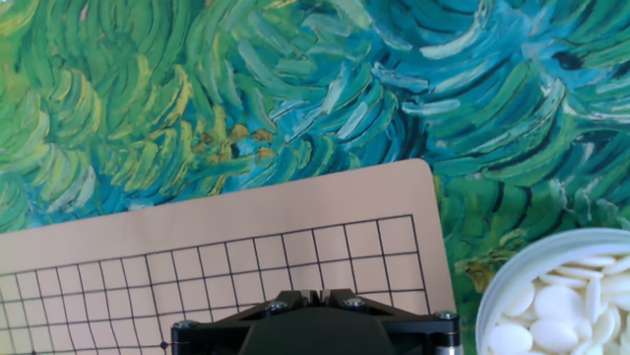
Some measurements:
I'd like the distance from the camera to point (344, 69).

about 28.6 cm

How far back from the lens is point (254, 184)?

about 31.2 cm

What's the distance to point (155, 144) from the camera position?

about 33.2 cm

